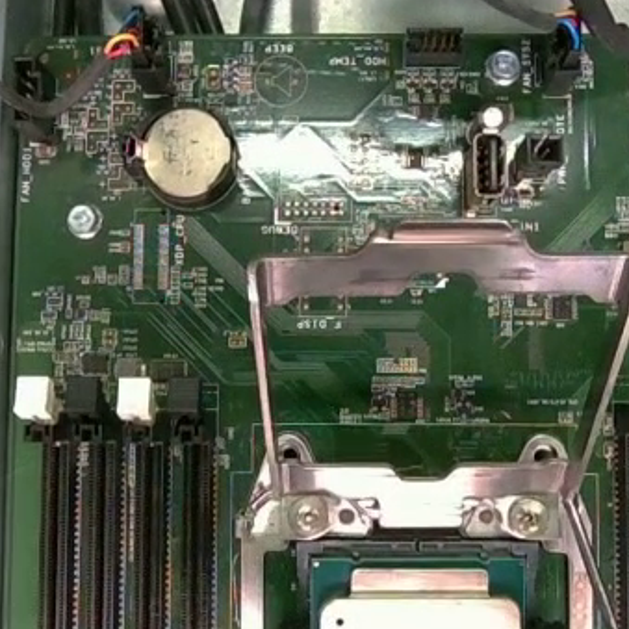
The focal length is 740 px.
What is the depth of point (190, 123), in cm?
16.1
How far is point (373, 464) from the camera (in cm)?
15.6
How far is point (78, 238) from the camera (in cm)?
16.5
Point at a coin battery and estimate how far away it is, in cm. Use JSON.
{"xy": [184, 153], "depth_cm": 16.1}
